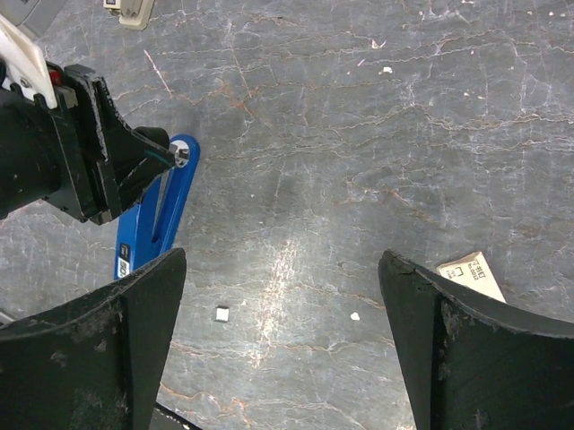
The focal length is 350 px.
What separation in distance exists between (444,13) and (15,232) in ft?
1.655

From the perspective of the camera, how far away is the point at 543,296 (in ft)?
0.796

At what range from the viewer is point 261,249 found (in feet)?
1.027

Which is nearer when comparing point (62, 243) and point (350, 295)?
point (350, 295)

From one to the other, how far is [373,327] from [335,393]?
63mm

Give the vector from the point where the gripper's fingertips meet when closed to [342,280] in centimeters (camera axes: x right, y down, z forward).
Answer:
(4.9, 3.5, 13.9)

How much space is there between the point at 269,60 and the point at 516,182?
9.03 inches

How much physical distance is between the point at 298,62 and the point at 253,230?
0.514 feet

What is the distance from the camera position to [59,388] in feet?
0.219

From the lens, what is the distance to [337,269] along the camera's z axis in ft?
0.951

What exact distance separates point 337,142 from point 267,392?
0.731 feet

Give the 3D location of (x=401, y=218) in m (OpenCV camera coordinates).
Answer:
(0.091, 0.001, 0.277)

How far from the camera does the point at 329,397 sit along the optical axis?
28.5 cm

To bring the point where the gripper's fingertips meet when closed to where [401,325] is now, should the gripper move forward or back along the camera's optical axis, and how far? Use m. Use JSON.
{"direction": "back", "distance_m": 0.027}

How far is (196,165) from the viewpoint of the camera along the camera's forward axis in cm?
34.0

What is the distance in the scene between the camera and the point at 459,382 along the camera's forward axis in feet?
0.270

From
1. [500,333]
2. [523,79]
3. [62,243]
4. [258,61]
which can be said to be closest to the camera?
[500,333]

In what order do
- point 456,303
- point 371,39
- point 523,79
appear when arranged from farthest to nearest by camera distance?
point 371,39 > point 523,79 > point 456,303

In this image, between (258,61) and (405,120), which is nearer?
(405,120)

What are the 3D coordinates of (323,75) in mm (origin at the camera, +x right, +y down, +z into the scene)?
(33, -123, 306)

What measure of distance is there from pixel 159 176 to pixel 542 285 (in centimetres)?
30.0

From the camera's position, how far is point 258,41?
12.94 inches

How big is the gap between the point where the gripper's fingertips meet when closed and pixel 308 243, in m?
0.152

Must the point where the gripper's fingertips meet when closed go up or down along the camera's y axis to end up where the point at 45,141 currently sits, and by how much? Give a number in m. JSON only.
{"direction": "up", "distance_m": 0.060}

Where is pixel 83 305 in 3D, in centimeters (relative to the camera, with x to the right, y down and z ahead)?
(-5.1, 2.3, 8.8)

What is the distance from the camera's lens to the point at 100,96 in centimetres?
19.8

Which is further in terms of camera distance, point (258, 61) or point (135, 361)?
point (258, 61)
